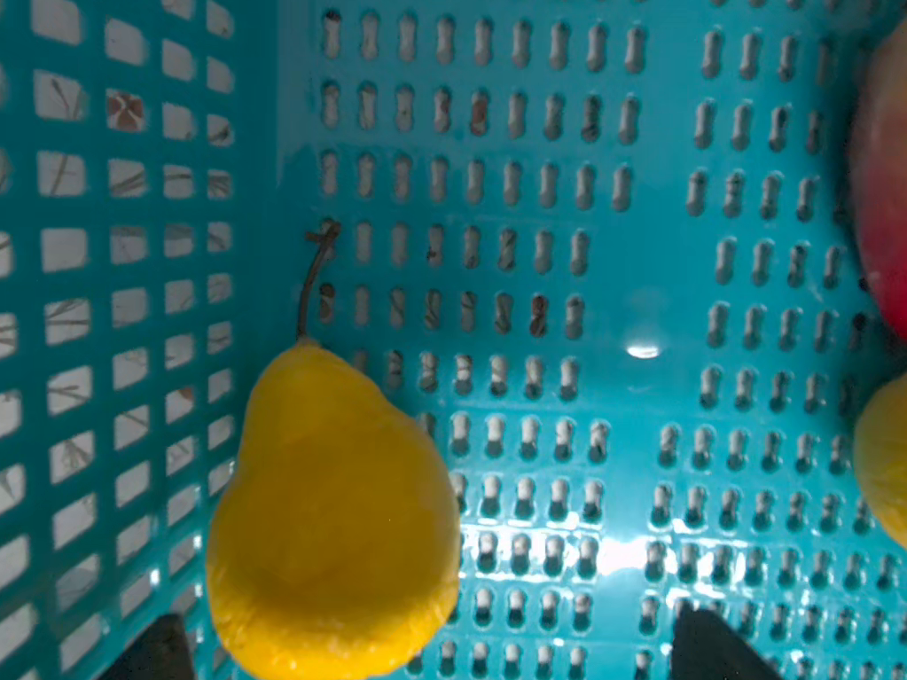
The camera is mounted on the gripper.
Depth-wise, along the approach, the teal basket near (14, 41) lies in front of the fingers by 2.7 cm.
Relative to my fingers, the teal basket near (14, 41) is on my left.
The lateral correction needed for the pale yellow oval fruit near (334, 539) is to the left.
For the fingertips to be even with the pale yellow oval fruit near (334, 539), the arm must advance 1.8 cm.
